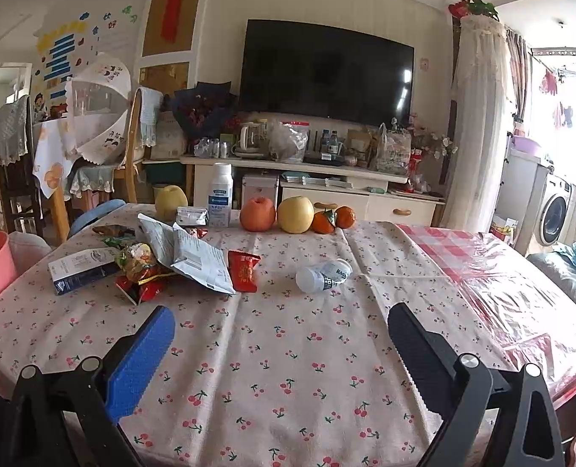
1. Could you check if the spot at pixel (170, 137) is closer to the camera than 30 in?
no
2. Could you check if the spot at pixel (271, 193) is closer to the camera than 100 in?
yes
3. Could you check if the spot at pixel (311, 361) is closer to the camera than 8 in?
no
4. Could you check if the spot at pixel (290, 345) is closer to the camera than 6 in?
no
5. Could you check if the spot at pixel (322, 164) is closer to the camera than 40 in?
no
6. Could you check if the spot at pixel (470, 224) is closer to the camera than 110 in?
yes
